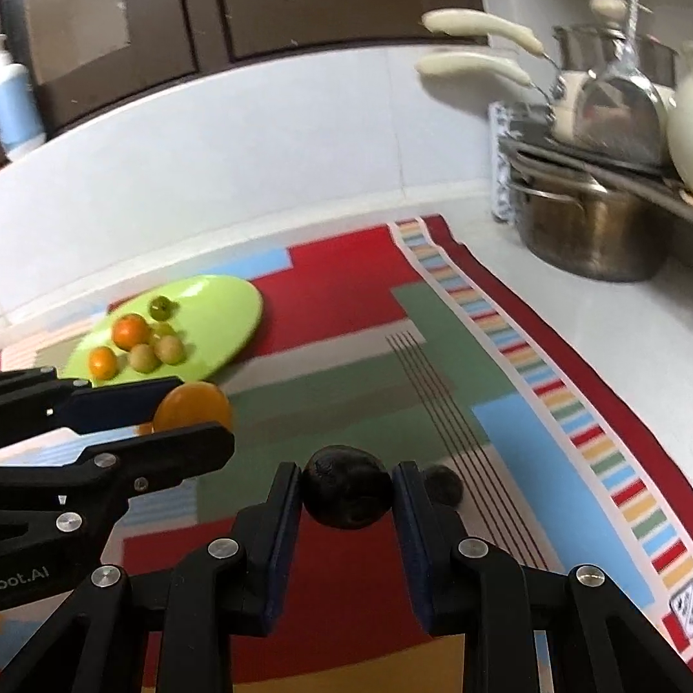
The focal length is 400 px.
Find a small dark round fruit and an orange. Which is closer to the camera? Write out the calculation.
Small dark round fruit: at (345, 486), depth: about 10.7 cm
Orange: at (191, 404), depth: about 14.3 cm
Depths: 10.7 < 14.3
Answer: small dark round fruit
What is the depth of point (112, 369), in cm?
32.5
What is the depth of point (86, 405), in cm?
13.2
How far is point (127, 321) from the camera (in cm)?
34.8
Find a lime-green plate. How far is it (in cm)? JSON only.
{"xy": [216, 316], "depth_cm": 37.7}
